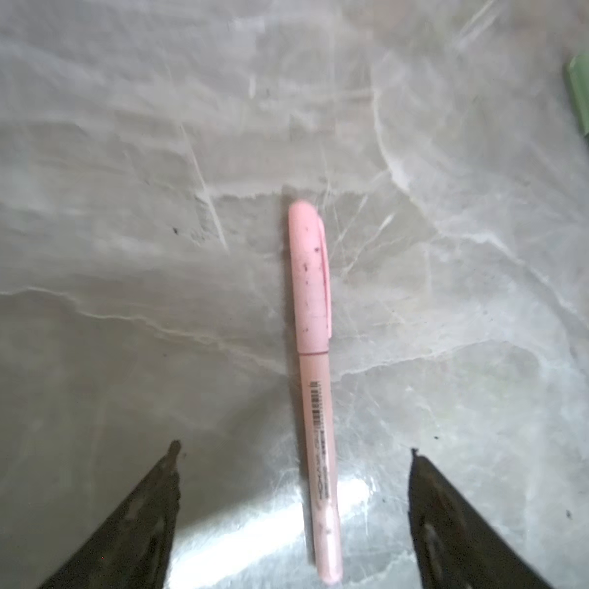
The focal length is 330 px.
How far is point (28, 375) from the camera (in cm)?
10.6
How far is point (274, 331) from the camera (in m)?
0.14
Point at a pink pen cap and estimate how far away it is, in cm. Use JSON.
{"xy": [306, 227], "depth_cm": 13.8}
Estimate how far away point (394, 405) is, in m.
0.15
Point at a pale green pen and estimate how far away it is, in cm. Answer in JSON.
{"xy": [587, 93], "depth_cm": 23.1}
